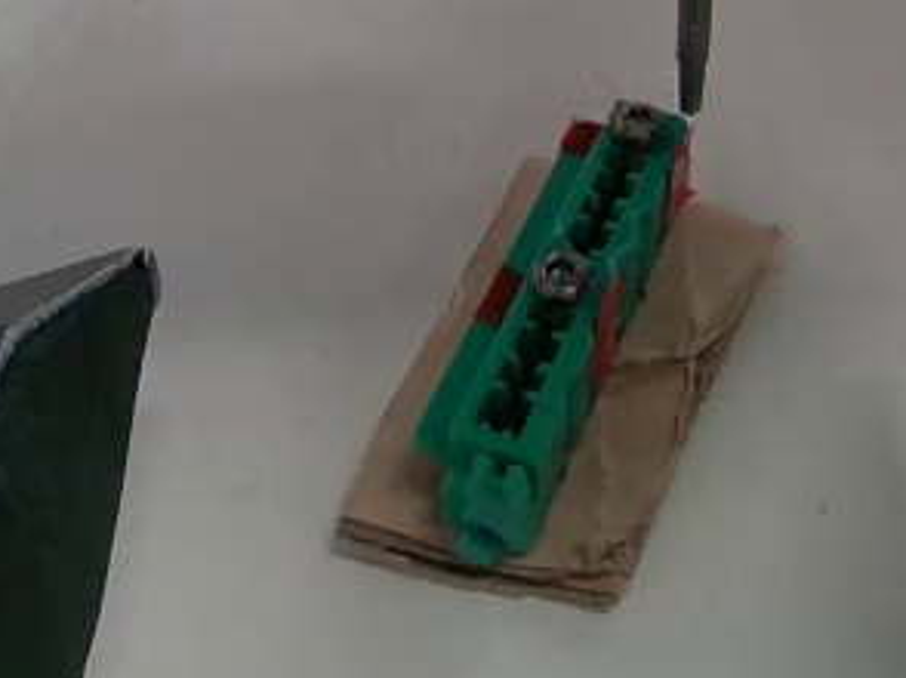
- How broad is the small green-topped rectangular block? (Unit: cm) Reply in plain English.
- The real width of the small green-topped rectangular block is roughly 1.3 cm.
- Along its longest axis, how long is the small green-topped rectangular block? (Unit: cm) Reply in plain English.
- The length of the small green-topped rectangular block is about 4.6 cm.
